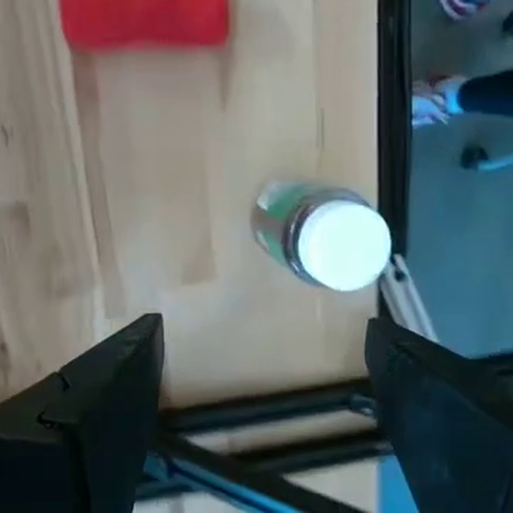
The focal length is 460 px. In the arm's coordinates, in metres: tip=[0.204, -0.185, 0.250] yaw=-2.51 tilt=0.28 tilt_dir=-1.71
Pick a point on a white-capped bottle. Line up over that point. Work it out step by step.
White-capped bottle: pixel (325, 238)
Going straight down, the gripper lands at: (179, 236)
Offset right in the image: about 0.073 m
Offset up in the image: about 0.008 m
Image right, in the arm's axes = (cos(yaw), sin(yaw)) = (cos(-2.51), sin(-2.51)) = (-0.807, -0.590)
Image up, in the arm's axes = (-sin(yaw), cos(yaw)) = (0.590, -0.807)
Move = offset right * image right + offset up * image up = 0.073 * (-0.807, -0.590) + 0.008 * (0.590, -0.807) = (-0.054, -0.050) m
New position = tip + move = (0.204, -0.185) + (-0.054, -0.050) = (0.150, -0.235) m
Distance to move = sqrt((-0.054)^2 + (-0.050)^2) = 0.074 m
Lined up already (within 0.02 m)? 0.074 >= 0.02, so no
